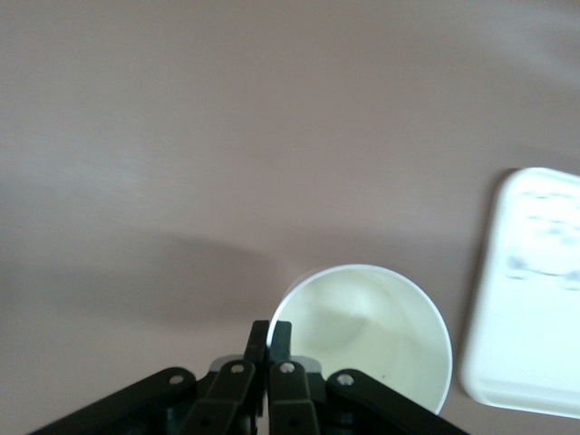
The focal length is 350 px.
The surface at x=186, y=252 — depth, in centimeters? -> 28.7
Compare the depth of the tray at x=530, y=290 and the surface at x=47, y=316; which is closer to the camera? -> surface at x=47, y=316
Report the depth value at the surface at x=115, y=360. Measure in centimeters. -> 28.2
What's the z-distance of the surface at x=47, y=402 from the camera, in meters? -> 0.276
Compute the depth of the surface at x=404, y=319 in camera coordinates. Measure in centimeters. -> 18.1
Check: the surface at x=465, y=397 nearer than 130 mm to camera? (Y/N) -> N.
